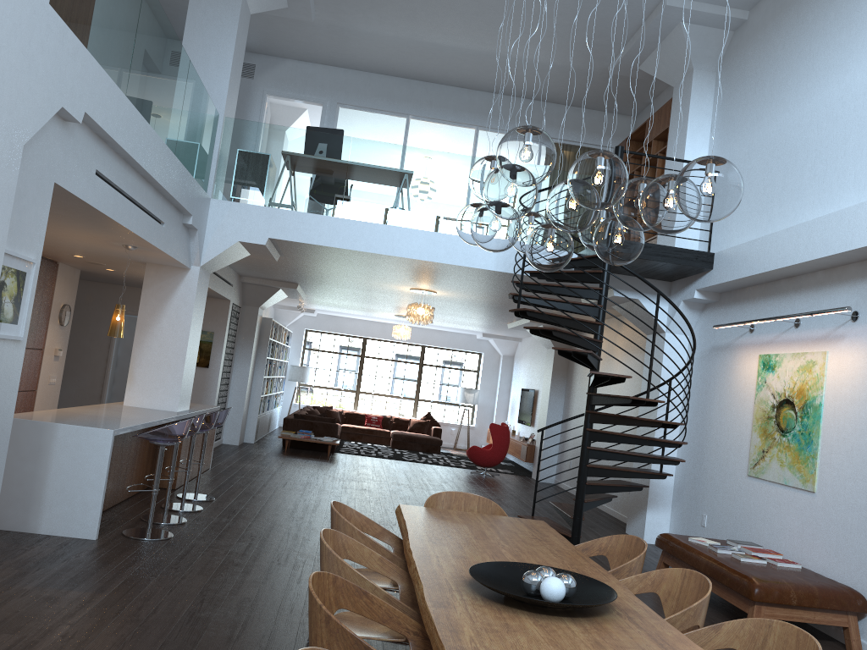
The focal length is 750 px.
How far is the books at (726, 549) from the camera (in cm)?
642.4
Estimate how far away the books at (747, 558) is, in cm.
616.6
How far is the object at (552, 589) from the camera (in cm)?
292.0
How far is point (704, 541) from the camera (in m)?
6.720
